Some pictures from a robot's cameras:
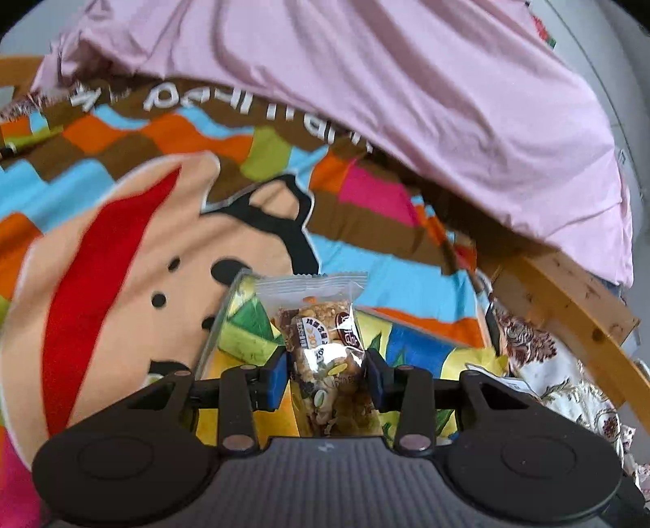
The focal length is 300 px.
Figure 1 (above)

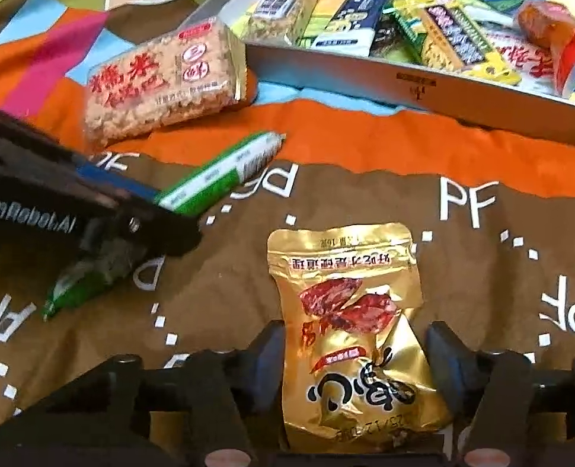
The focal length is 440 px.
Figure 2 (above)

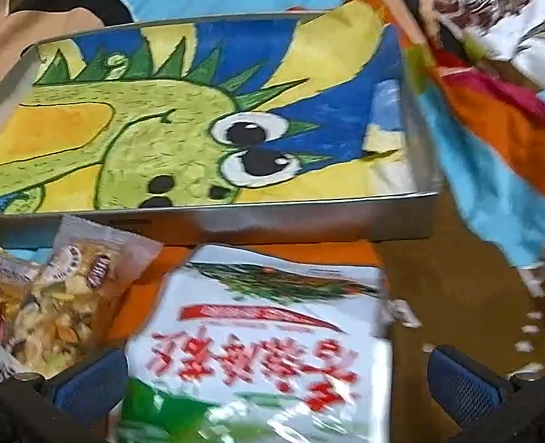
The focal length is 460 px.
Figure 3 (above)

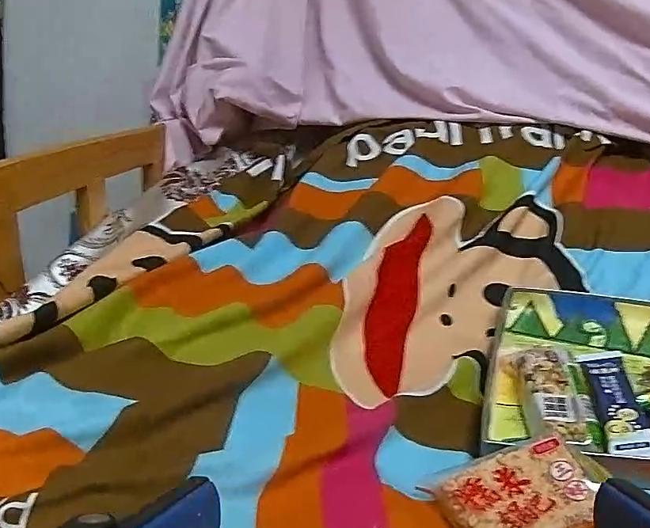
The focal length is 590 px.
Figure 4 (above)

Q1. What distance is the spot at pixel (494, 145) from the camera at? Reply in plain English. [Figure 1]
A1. Maybe 465 millimeters.

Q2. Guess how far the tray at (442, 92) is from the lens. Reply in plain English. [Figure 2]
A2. I'd estimate 234 millimeters.

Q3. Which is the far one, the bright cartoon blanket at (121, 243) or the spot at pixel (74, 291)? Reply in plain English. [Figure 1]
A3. Farther: the bright cartoon blanket at (121, 243)

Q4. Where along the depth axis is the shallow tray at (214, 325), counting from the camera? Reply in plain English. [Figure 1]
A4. I'd say 218 millimeters.

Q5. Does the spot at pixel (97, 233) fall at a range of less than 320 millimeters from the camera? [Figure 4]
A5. No

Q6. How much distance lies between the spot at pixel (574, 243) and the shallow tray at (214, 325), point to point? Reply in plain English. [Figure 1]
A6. 747 millimeters or so.

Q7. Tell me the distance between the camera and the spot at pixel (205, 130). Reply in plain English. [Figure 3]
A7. It's roughly 338 millimeters from the lens.

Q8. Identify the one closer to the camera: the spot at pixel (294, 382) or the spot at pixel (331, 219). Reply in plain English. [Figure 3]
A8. It's the spot at pixel (294, 382).

